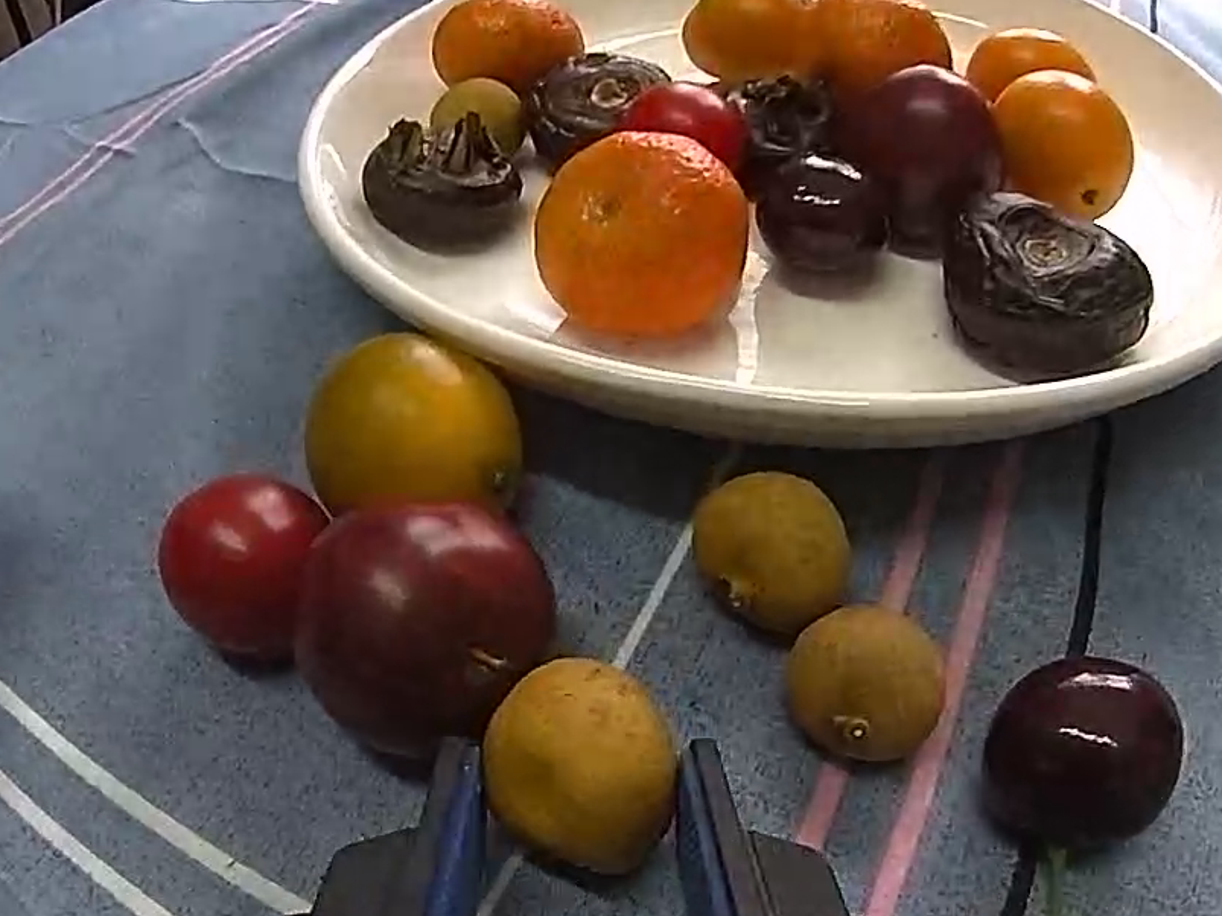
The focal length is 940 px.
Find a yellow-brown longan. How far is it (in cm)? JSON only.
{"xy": [579, 767], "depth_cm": 11.5}
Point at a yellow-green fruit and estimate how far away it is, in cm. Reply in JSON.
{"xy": [411, 425], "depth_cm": 14.9}
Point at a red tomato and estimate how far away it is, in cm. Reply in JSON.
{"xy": [239, 562], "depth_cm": 14.2}
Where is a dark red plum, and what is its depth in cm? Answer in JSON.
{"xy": [422, 623], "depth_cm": 12.4}
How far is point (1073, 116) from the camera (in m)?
0.185
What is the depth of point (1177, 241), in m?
0.189
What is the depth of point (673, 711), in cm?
14.4
